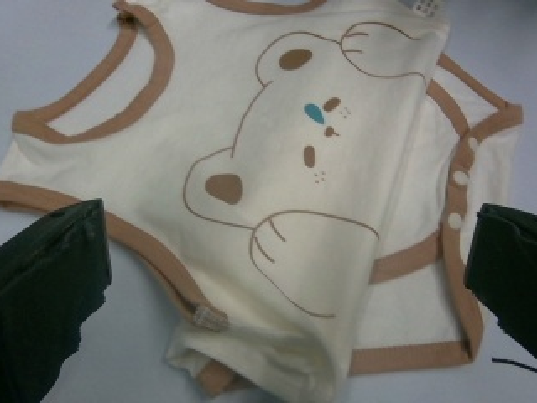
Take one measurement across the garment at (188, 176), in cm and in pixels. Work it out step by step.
True size ≈ 22.9 cm
Opposite edges: (12, 145), (404, 214)
Size in the image = √((404 - 12)² + (214 - 145)²) = 398 px
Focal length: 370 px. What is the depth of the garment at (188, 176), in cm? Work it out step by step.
Distance = focal length × true size / size in the image = 370 × 22.9 / 398 = 21.3 cm
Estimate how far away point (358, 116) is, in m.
0.227
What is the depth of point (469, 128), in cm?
22.4
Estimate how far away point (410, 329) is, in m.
0.171
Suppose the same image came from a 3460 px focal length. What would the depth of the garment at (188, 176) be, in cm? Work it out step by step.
Distance = focal length × true size / size in the image = 3460 × 22.9 / 398 = 199.1 cm
